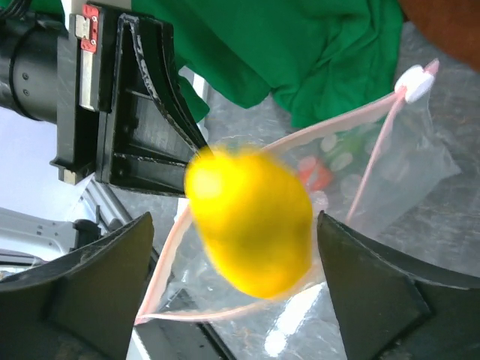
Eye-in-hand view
(1) How far is the yellow fruit located at [251, 221] from where the fingertips are, in cm?
Solution: 1.0 centimeters
